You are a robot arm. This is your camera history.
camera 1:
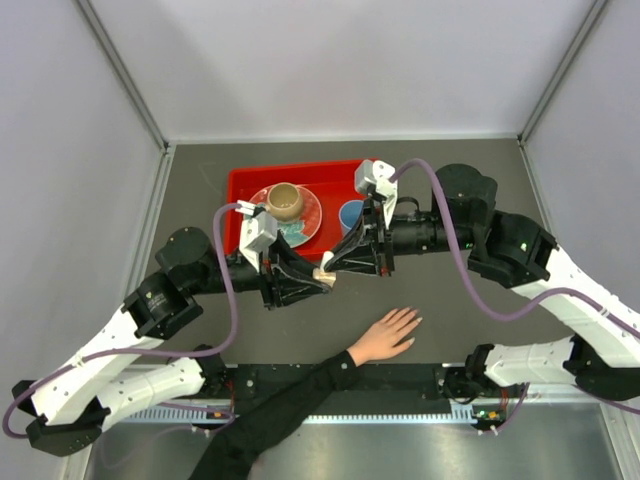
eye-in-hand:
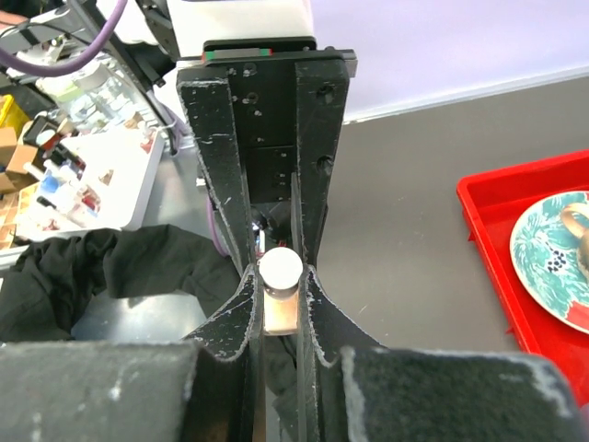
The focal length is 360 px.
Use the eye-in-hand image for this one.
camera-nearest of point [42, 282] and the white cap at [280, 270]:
The white cap at [280, 270].
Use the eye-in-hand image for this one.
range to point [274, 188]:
21.8 centimetres.
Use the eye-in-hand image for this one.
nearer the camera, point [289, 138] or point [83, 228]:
Point [289, 138].
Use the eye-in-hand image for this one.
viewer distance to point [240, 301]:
10.3 centimetres.
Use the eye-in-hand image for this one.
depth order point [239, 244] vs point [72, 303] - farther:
Point [72, 303].
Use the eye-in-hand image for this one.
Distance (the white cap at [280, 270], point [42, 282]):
61.9 centimetres.
